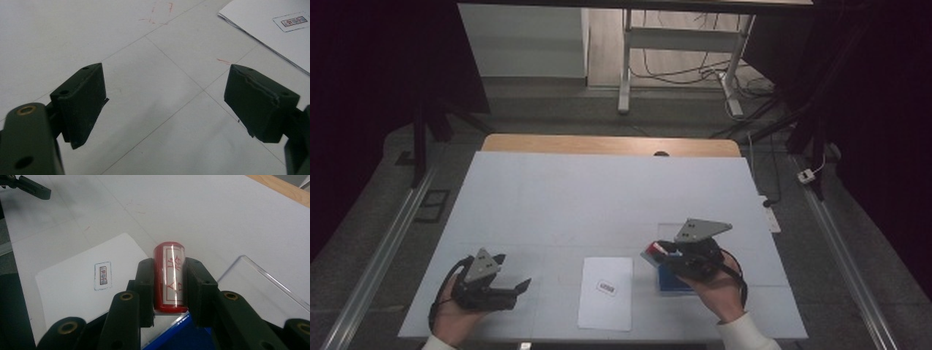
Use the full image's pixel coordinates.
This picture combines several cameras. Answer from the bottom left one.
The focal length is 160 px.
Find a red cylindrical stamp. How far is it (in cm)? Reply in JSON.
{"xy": [169, 276], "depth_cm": 9.2}
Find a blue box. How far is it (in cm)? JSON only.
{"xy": [175, 335], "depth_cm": 17.0}
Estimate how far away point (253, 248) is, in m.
0.26
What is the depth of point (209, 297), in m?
0.07
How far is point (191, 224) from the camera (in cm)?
28.7
